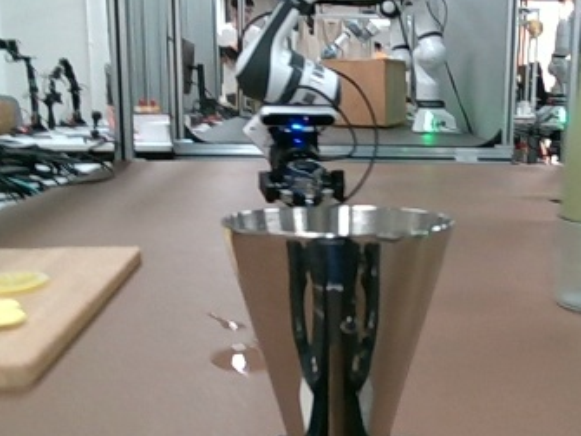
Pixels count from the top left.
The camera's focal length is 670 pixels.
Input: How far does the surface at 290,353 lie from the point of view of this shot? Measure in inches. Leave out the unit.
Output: 5.0
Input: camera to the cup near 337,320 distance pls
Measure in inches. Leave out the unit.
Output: 4.7
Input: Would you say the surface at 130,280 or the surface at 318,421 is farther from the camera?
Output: surface at 130,280
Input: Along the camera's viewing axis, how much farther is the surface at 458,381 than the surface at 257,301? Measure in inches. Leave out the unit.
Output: 12.6
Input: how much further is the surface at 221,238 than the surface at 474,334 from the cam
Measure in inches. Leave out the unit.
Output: 14.4
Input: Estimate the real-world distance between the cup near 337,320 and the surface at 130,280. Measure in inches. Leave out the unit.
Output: 24.1
